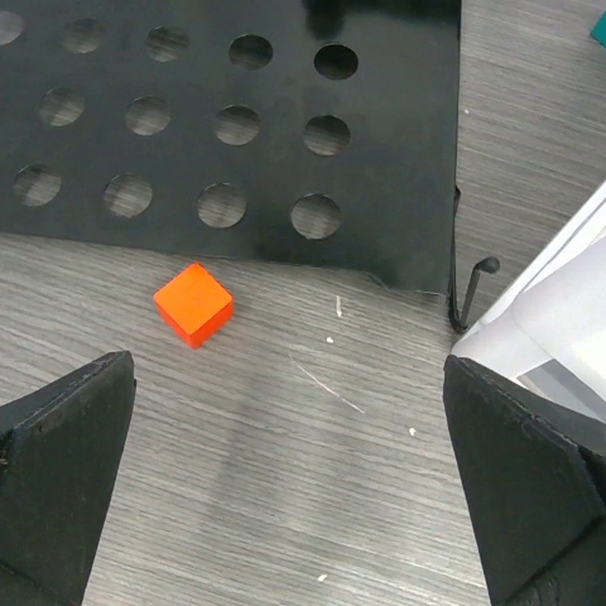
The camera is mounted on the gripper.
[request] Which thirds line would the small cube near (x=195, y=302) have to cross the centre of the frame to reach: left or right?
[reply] right
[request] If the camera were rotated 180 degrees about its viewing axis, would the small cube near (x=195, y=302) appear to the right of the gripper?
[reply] yes
